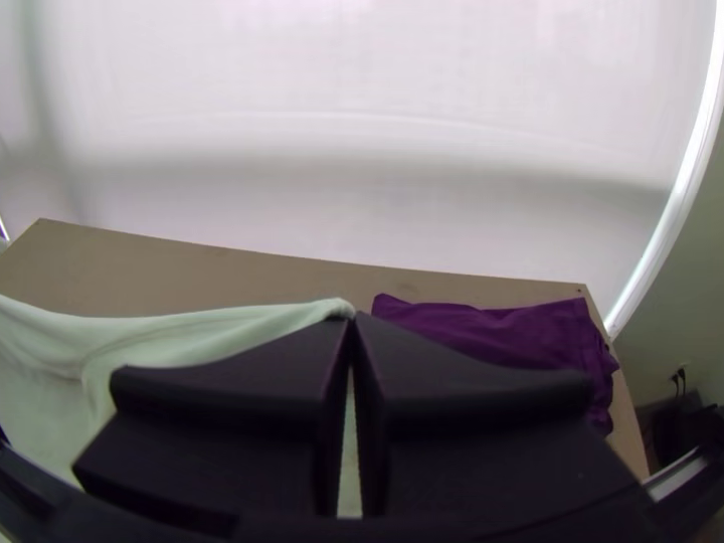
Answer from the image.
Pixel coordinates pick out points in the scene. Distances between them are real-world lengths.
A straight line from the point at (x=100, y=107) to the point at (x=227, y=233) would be 37.0 centimeters long.
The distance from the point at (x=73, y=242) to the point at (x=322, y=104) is 58.2 centimeters.
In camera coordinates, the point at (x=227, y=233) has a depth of 61.8 centimeters.
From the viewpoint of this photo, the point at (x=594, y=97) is 39.5 centimeters away.
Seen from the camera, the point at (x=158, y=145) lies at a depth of 50.8 centimeters.
